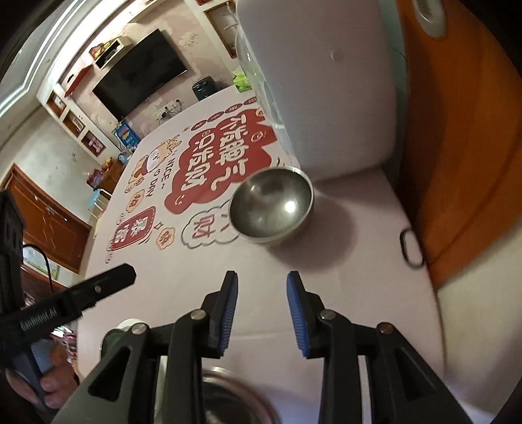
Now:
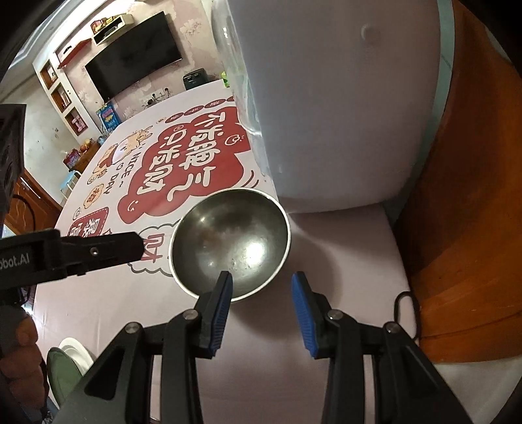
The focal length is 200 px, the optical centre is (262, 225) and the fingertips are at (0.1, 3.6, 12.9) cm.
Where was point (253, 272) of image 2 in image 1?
[289, 222]
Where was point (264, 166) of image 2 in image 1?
[289, 149]
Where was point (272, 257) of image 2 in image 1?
[302, 209]
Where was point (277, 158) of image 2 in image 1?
[297, 141]
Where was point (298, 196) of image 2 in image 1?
[316, 167]
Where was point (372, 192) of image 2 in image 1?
[370, 157]
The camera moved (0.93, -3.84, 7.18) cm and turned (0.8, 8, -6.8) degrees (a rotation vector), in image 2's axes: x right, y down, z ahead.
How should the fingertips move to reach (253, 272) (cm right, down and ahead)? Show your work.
Same point in image 1: (289, 222)
Lens distortion: small
Without the rotation = (289, 222) rotated by (-0.8, -8, 6.8) degrees = (261, 226)
Parallax in y = 226 - 272 = -46 px
Pixels from centre = 226 - 225 = 1 px
Depth = (focal length · move down - pixels from centre · move ahead) / parallax = (200 · (-3.84) - 1 · 7.18) / (-46) = (-768 - 7.18) / (-46) = -775.18 / (-46) = 16.9 cm
Right of the camera ≈ -0.8 cm
Down from the camera ≈ 4.1 cm
From the fingertips = (right, down, depth) - fingertips = (-0.8, 4.1, 16.9) - (0.1, 3.6, 12.9) = (-0.9, 0.5, 4.0) cm
Between the fingers? no
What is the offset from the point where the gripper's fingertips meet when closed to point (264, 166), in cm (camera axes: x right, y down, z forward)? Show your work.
Same point in image 1: (289, 149)
Lens distortion: too large to triangulate
Depth ≈ 16.2 cm
Right of the camera = (x - centre x) · depth / focal length = (264 - 262) · 16.2 / 200 = 0.2 cm
Down from the camera = (y - centre y) · depth / focal length = (166 - 225) · 16.2 / 200 = -4.8 cm
From the fingertips = (right, down, depth) - fingertips = (0.2, -4.8, 16.2) - (0.1, 3.6, 12.9) = (0.1, -8.4, 3.3) cm
Between the fingers? no
